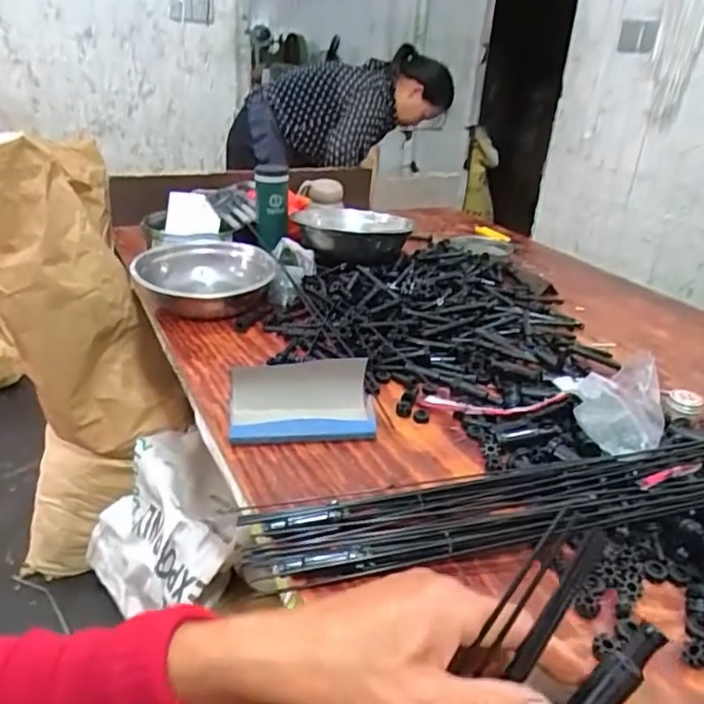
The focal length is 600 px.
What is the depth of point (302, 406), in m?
0.658
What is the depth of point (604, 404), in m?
0.605
